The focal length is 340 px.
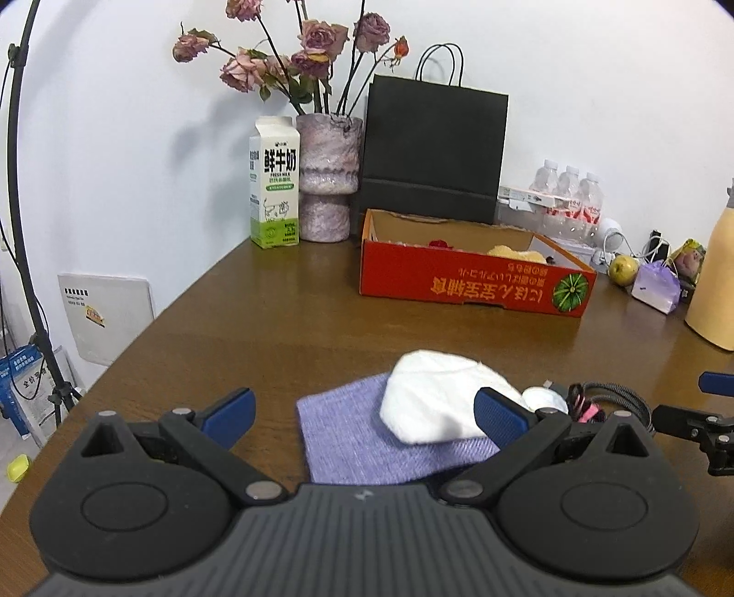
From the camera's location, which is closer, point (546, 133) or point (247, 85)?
point (247, 85)

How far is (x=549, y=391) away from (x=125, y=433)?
279mm

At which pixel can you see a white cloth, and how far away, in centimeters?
[437,394], 19.0 centimeters

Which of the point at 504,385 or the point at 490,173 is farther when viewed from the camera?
the point at 490,173

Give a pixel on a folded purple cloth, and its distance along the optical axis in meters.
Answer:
(367, 436), 0.179 meters

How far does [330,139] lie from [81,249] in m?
0.829

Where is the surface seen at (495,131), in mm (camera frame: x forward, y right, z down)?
(530, 235, -315)

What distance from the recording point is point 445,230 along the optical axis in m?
0.603

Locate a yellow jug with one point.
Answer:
(715,285)

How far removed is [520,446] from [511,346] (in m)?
0.295

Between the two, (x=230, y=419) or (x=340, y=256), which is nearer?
(x=230, y=419)

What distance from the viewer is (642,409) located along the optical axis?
8.86 inches

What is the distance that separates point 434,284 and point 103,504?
1.306 ft

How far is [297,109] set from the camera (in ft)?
1.746

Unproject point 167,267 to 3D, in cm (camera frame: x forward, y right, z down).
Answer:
(78.1, -51.4, -10.0)

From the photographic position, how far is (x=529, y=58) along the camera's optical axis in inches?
21.56

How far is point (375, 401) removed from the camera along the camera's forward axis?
209mm

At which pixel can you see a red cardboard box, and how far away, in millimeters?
[472,280], 407 millimeters

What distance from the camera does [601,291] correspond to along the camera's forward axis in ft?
1.788

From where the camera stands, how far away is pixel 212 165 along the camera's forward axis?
26.60 inches

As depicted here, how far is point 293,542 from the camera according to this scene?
0.146 feet
